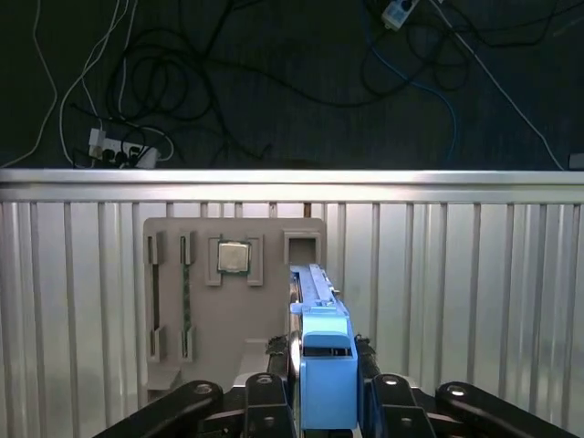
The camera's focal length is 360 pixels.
Estimate the true distance between the grey fixture plate located at (196, 347) and the table located at (475, 301). Use centimeters. Tell me briefly.
=> Approximately 33.4 centimeters.
Estimate the true distance between the processor chip located at (235, 256) and the disk located at (321, 306). Use centimeters. Tell me briefly.
=> Approximately 25.4 centimeters.
Estimate the true distance between the point at (28, 125) and the point at (383, 104). Use centimeters. Tell me briefly.
=> Approximately 121.8 centimeters.
Estimate the true distance between the point at (62, 107) and the point at (130, 141). Use centimeters. Tell me briefly.
=> Approximately 26.6 centimeters.
Estimate the true distance between the point at (140, 192) and the point at (380, 389). Use centimeters. Tell me briefly.
=> Approximately 37.7 centimeters.
Give the depth of the processor chip located at (235, 256) relative to the camera. Use centimeters. Tell me briefly.
=> Depth: 40.0 centimeters.
Depth to the table located at (475, 301), please. Use centimeters. Tell me briefly.
=> Approximately 42.6 centimeters.
Which has the larger distance to the camera, the point at (383, 104) or the grey fixture plate located at (196, 347)? Tell me briefly.
=> Farther: the point at (383, 104)
